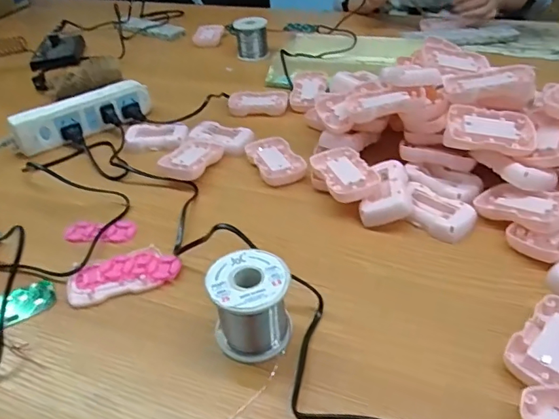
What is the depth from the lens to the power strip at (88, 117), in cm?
65.5
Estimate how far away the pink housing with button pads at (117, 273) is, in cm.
43.6
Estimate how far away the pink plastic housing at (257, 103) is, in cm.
70.7
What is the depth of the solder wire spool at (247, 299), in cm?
36.4
